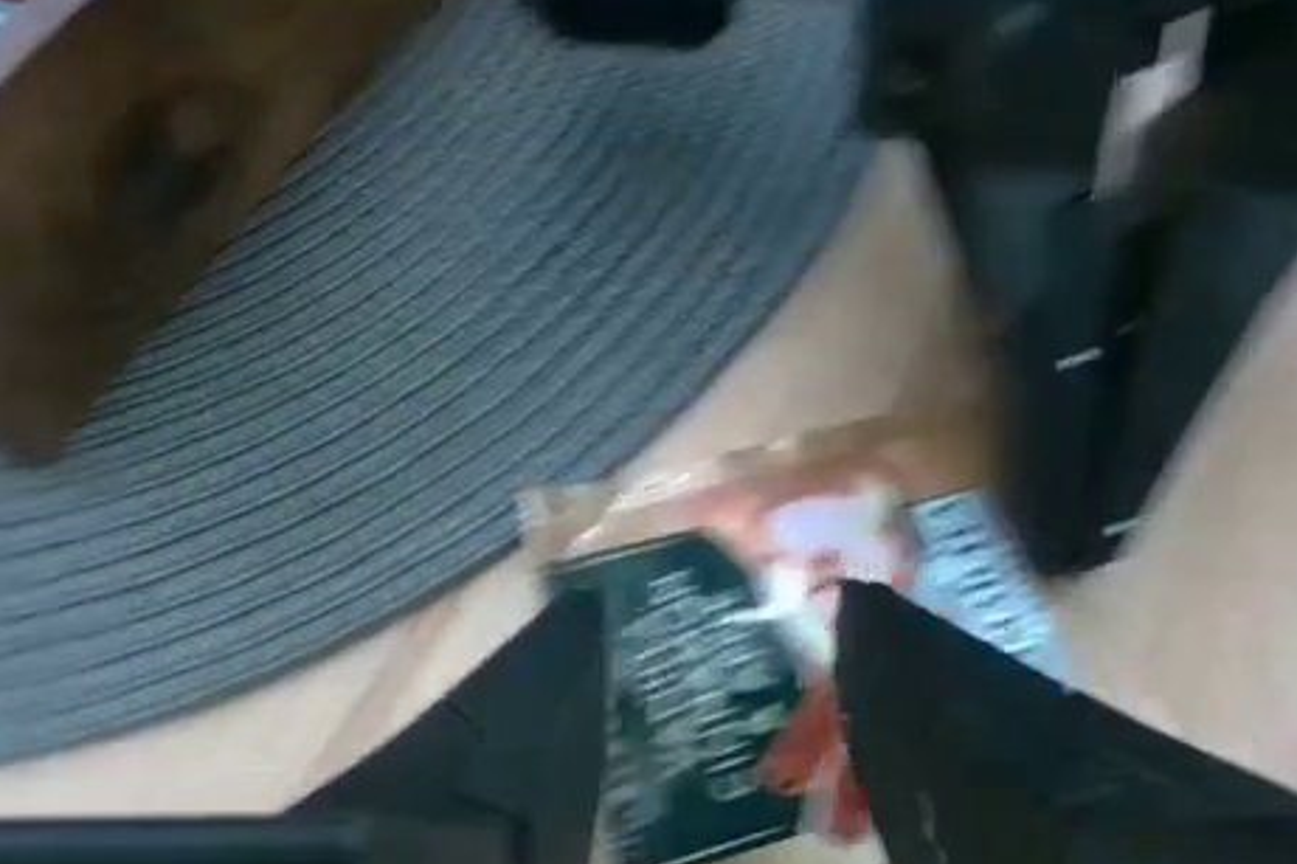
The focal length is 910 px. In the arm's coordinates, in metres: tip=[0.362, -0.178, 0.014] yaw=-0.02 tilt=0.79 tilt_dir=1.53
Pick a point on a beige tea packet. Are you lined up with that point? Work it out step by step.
Beige tea packet: at (713, 550)
Spot straight below the gripper: (699, 648)
Gap right in the picture ≈ 0.002 m
Gap up in the picture ≈ 0.015 m
Picture right, in the arm's axes = (cos(yaw), sin(yaw)) = (cos(-0.02), sin(-0.02)) = (1.000, -0.020)
Picture up, in the arm's axes = (-sin(yaw), cos(yaw)) = (0.020, 1.000)
Move = gap right * picture right + gap up * picture up = 0.002 * (1.000, -0.020) + 0.015 * (0.020, 1.000) = (0.002, 0.015) m
Target = tip + move = (0.362, -0.178) + (0.002, 0.015) = (0.364, -0.163) m
Length of the move = sqrt(0.002^2 + 0.015^2) = 0.015 m
Lined up (within 0.02 m)? 0.015 < 0.02, so yes
